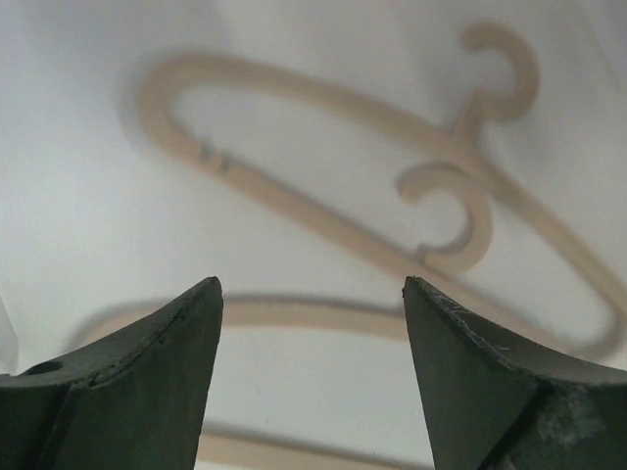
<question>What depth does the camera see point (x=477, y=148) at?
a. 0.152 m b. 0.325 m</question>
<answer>b</answer>
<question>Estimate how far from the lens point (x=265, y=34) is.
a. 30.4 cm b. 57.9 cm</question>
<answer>a</answer>
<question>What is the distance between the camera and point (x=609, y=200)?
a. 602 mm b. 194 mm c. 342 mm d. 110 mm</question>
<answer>c</answer>
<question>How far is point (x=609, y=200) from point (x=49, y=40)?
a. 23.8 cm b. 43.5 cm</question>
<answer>b</answer>
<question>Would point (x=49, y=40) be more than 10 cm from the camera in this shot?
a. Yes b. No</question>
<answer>a</answer>
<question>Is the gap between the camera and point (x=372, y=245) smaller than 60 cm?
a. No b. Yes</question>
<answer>b</answer>
